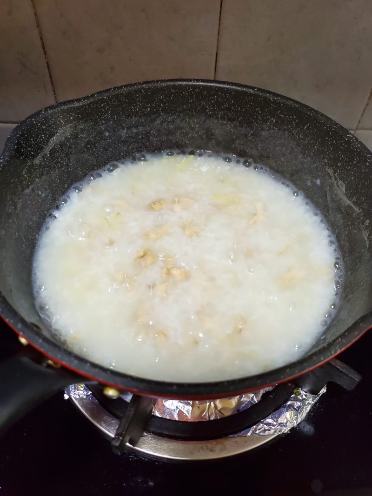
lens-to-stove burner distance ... 0.518 m
